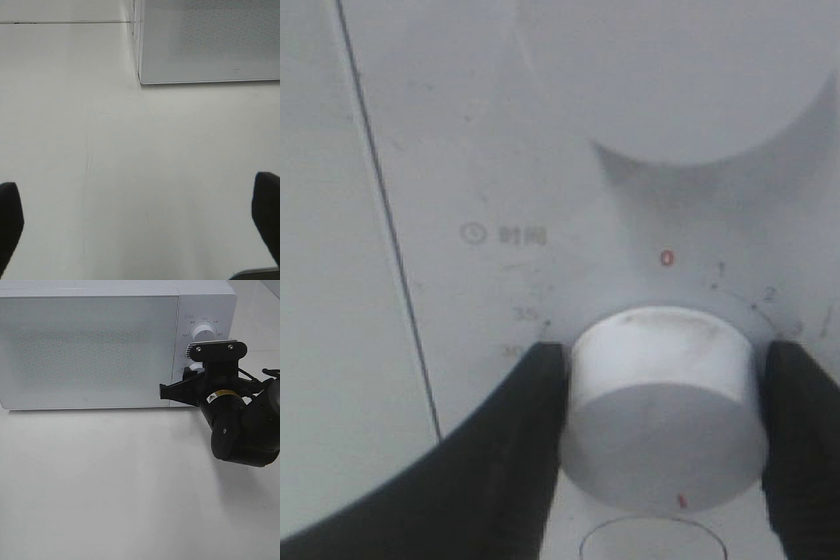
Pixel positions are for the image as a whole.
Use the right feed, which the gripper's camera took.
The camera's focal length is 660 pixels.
How far away from the viewer does the timer knob located at column 660, row 417 sit?
Answer: Roughly 10.9 cm from the viewpoint.
